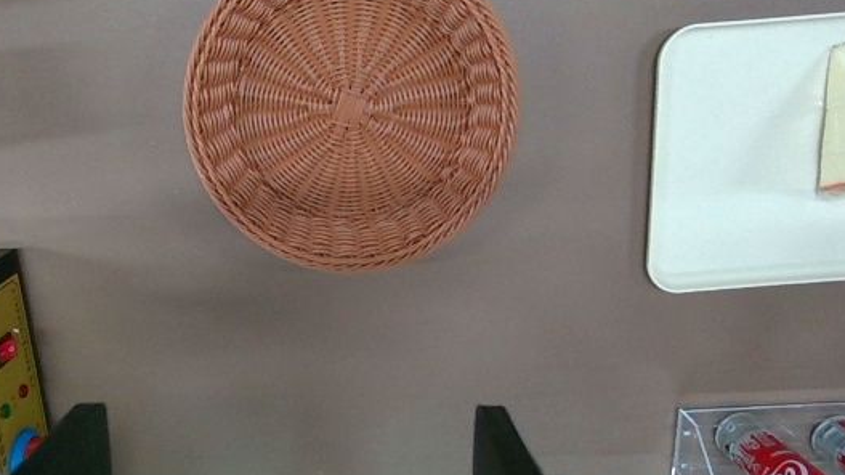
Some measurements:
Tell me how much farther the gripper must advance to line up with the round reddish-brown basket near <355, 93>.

~437 mm

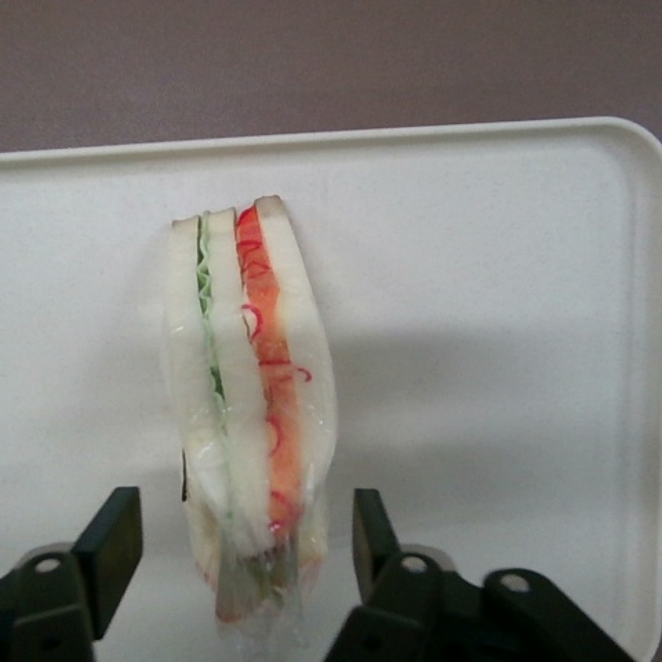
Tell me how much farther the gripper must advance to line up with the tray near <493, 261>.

~81 mm

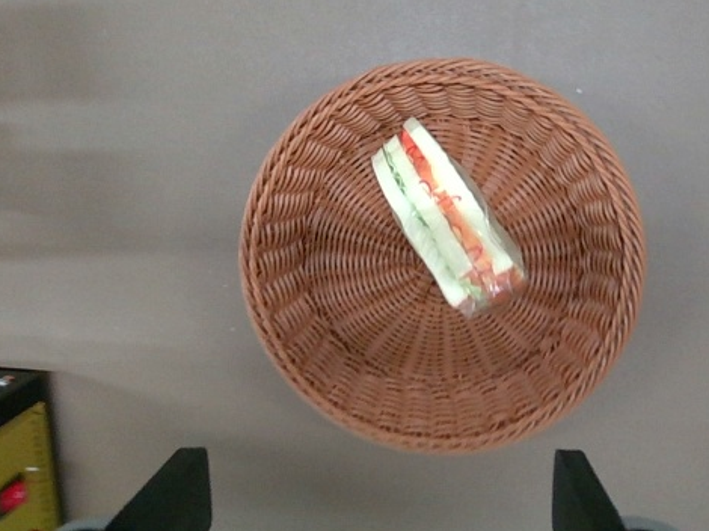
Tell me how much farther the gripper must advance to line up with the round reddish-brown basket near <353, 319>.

~315 mm

